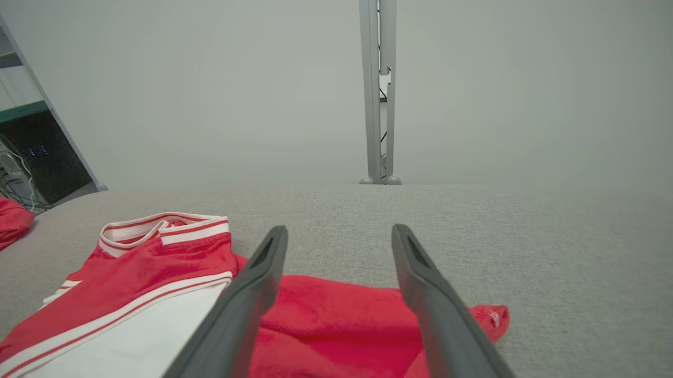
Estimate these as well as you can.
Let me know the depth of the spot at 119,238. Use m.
about 0.284m
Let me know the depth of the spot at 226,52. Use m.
about 0.609m
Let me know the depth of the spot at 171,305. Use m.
about 0.183m
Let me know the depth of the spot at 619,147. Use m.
about 0.550m
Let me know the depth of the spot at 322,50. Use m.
about 0.570m
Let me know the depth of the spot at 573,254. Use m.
about 0.239m
